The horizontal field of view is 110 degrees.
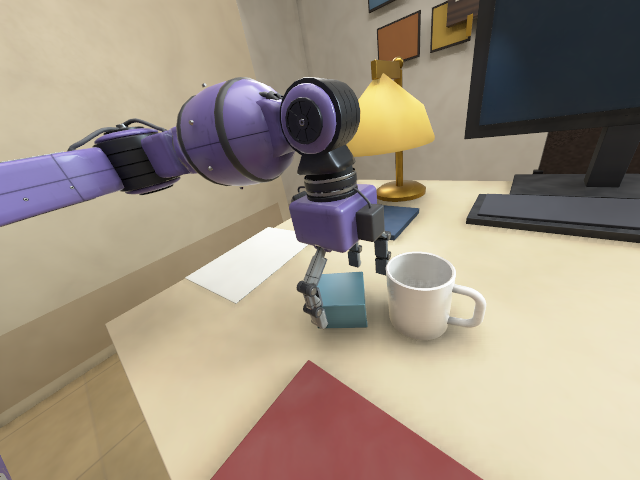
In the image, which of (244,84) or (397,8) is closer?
(244,84)

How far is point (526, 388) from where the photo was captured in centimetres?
24.5

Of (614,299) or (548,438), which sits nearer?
(548,438)

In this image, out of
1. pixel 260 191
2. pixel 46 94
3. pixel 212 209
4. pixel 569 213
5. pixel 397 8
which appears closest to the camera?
pixel 569 213

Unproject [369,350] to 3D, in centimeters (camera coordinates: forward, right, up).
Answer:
(31.6, 6.9, -15.5)

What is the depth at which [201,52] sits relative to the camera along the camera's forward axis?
1525mm

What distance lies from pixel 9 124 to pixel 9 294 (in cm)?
79.3

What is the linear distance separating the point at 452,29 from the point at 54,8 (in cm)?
272.0

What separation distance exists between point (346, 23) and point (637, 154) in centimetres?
283.3

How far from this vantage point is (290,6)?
2751 millimetres

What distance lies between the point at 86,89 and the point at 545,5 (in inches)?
72.82

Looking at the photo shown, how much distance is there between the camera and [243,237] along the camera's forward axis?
201.8cm

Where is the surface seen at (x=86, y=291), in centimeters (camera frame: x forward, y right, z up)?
(129.8, -134.3, -29.6)

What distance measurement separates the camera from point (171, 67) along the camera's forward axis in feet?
4.646

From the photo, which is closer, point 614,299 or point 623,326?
point 623,326

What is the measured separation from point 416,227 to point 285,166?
1.418 feet

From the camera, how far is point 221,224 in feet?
6.043

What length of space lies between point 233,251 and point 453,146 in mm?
2720

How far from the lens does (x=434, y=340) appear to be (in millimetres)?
312

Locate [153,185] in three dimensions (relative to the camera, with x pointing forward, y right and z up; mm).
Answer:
(373, -275, 90)

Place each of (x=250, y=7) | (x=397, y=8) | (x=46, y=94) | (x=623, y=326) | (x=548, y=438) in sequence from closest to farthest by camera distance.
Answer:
(x=548, y=438) < (x=623, y=326) < (x=46, y=94) < (x=397, y=8) < (x=250, y=7)

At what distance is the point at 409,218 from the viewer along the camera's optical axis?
0.618m

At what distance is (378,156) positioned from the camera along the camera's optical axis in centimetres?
306.4
